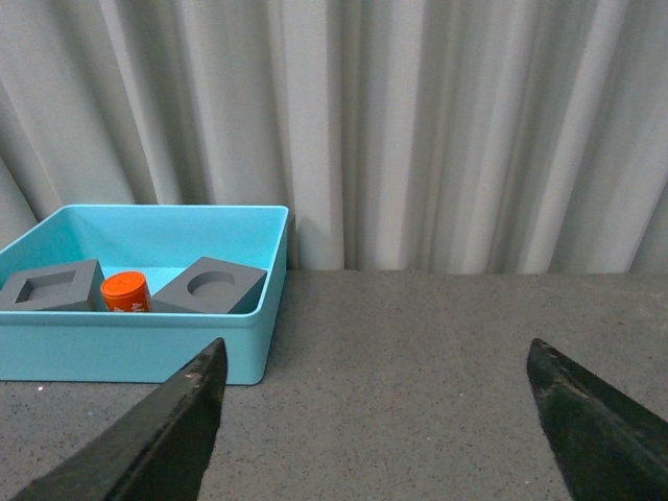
Looking at the gripper, is the orange cylinder at (125, 290) off to its left or its right? Answer in a sentence.
To grasp the orange cylinder at (125, 290), the jaws have to slide left.
How much approach distance remains between the fingertips and the blue box at (136, 351)? Answer in a sentence.
The blue box at (136, 351) lies ahead of the gripper tips, along the gripper axis, by 0.222 m.
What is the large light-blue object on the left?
It is an open-topped bin holding a few items.
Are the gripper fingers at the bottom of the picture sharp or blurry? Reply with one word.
Blurry
Forward gap along the gripper's pointing direction between gripper tips and the orange cylinder at (125, 290)? Answer in a sentence.
Counting only the direction the gripper points, the orange cylinder at (125, 290) is ahead of the jaw tips by 0.281 m.
Tell me the up/down offset of the blue box at (136, 351) relative to the end effector's line of sight in the wrist image. Answer in a sentence.
In the wrist camera image, the vertical offset of the blue box at (136, 351) from the gripper's pointing line is 0.210 m down.
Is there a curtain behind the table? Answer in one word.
Yes
